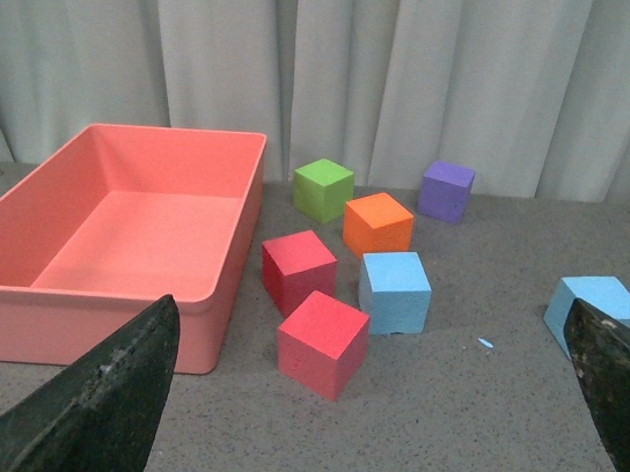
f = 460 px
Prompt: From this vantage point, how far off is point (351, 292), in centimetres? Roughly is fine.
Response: Depth: 53 centimetres.

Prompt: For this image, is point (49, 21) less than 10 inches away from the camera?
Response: No

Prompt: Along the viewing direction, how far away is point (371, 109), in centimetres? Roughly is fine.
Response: Maybe 67 centimetres.

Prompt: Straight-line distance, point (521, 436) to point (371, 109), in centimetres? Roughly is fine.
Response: I get 47 centimetres.

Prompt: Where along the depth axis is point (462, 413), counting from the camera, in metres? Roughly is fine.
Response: Its depth is about 0.40 metres.

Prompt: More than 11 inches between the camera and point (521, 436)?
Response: Yes

